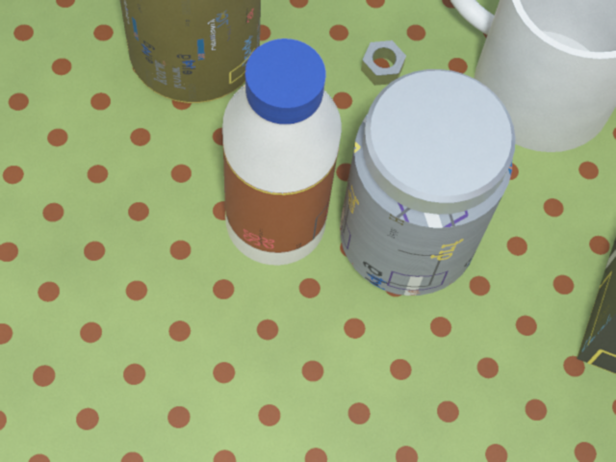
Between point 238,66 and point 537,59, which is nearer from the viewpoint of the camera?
point 537,59

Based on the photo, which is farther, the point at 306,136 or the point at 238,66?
the point at 238,66

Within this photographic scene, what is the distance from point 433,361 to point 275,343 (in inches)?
2.86

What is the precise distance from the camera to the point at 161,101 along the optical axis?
58.1cm

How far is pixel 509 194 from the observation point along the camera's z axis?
1.872 ft

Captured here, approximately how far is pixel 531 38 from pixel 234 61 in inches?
5.52

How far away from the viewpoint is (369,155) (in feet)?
1.515

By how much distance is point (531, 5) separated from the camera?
1.906 feet

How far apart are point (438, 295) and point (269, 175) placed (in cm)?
12.4

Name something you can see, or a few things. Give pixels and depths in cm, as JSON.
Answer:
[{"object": "jar", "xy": [425, 180], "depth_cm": 45.5}, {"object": "nut", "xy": [385, 53], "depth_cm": 59.4}]

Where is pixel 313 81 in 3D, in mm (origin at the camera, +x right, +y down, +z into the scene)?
(2, -56, 436)

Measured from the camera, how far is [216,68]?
0.553 m

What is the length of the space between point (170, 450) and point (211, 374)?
0.126ft

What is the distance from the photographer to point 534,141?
57.4cm

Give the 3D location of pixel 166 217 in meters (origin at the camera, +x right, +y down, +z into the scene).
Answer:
(-0.067, -0.007, 0.556)

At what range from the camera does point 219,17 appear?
20.29 inches

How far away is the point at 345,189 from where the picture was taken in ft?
1.861

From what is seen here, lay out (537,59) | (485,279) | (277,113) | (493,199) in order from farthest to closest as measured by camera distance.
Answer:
(485,279)
(537,59)
(493,199)
(277,113)
